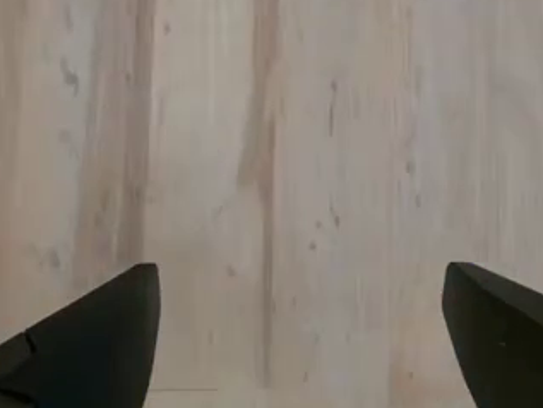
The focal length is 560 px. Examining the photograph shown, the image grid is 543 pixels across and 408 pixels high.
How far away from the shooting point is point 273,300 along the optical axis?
8.15 inches

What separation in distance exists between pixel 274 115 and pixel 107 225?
0.246ft

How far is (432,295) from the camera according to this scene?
22.0 cm

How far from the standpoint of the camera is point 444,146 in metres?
0.226

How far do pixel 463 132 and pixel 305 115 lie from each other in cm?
6.6

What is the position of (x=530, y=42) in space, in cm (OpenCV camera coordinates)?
(11.0, -6.9, 23.8)

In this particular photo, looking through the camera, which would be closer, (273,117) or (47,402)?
(47,402)

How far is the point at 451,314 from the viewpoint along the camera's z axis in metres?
0.107

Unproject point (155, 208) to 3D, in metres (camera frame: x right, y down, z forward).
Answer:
(-0.043, 0.002, 0.201)

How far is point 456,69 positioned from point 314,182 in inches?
3.06

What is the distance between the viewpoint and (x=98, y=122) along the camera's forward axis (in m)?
0.198

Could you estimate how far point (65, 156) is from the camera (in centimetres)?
19.5

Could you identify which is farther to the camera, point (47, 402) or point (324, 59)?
point (324, 59)

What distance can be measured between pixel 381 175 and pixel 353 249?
0.102 feet

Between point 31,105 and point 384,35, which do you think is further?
point 384,35

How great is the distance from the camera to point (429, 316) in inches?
8.63

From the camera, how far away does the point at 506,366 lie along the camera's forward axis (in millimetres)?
86

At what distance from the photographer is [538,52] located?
23.8 centimetres

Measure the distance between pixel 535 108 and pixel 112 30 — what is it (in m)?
0.175

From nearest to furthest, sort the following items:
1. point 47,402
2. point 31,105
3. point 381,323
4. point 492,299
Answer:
point 47,402, point 492,299, point 31,105, point 381,323

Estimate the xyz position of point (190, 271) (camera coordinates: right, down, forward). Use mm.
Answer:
(-30, 25, 202)

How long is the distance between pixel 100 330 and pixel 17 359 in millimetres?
12

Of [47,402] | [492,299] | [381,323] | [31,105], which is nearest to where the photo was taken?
[47,402]
